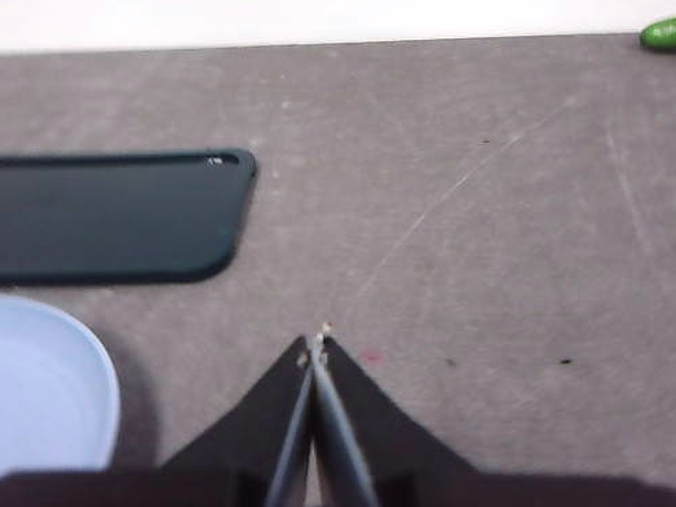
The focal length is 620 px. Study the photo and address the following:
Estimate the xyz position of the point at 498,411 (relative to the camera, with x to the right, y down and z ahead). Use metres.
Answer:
(0.069, 0.068, 0.272)

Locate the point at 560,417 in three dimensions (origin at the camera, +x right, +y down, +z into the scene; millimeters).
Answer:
(94, 69, 269)

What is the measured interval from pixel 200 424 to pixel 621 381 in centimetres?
18.8

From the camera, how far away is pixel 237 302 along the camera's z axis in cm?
33.9

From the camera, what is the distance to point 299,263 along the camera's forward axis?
0.366 metres

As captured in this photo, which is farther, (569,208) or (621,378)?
(569,208)

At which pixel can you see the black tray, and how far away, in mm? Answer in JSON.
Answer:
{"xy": [58, 214], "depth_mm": 414}

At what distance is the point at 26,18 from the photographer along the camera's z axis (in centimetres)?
72.4

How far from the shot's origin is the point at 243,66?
66.1 centimetres

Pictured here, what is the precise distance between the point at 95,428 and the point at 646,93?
1.708 ft

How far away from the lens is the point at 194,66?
66.8 cm

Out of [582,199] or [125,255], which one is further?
[582,199]

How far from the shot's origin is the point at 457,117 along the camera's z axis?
0.532 m

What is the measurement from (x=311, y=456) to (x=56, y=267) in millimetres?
284

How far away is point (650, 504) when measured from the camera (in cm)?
5.7

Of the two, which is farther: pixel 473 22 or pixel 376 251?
pixel 473 22

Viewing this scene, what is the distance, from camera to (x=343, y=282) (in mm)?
349

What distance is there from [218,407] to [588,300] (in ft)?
0.643
